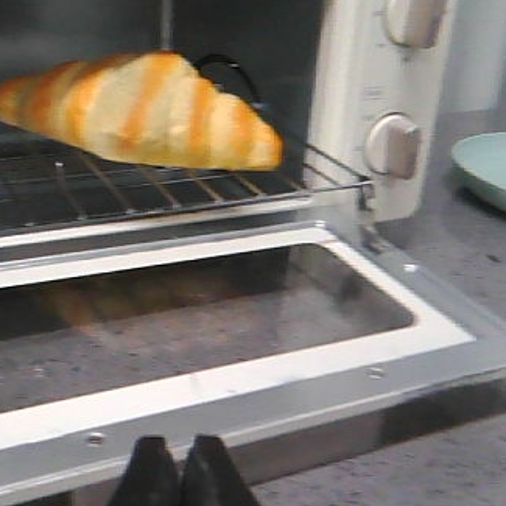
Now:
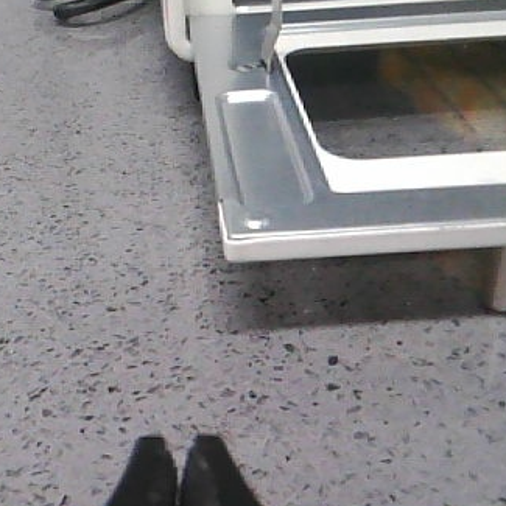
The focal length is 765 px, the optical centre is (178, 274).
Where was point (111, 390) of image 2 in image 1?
out of view
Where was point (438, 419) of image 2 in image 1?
out of view
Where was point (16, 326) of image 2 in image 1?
out of view
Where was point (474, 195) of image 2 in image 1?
[42, 450]
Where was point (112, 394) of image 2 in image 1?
out of view
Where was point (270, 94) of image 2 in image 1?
out of view
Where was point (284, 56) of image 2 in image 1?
out of view
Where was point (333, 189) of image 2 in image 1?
out of view
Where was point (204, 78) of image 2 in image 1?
out of view
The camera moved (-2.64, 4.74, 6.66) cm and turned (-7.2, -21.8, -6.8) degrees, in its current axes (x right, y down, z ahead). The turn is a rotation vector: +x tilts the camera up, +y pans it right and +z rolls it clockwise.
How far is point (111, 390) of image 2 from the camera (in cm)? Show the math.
In image 1: out of view, so can't triangulate
Estimated depth ≈ 20.0 cm
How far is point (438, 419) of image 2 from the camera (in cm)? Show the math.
In image 1: out of view, so can't triangulate
Estimated depth ≈ 18.4 cm
